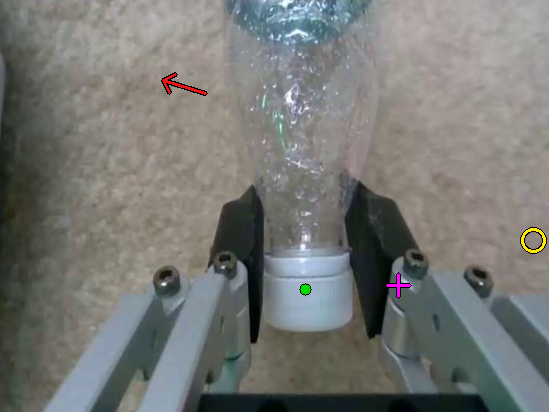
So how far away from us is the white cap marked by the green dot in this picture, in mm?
101
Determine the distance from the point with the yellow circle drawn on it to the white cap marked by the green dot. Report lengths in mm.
118
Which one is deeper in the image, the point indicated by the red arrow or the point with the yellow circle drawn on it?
point indicated by the red arrow
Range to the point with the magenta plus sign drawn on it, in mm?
85
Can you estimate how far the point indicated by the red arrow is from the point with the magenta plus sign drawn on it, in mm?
150
